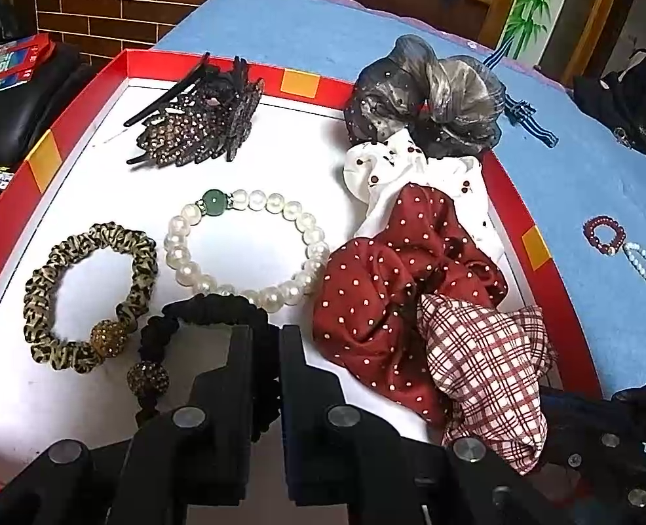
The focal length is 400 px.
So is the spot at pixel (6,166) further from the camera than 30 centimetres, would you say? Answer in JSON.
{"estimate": true}

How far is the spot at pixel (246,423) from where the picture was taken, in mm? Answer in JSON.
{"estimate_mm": 80}

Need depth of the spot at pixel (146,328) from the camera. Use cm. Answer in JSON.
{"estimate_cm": 12.9}

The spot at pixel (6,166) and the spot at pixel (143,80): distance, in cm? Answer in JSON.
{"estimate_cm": 60.1}

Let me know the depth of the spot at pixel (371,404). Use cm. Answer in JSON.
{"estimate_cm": 14.4}

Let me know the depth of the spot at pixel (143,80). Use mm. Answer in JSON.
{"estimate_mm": 237}

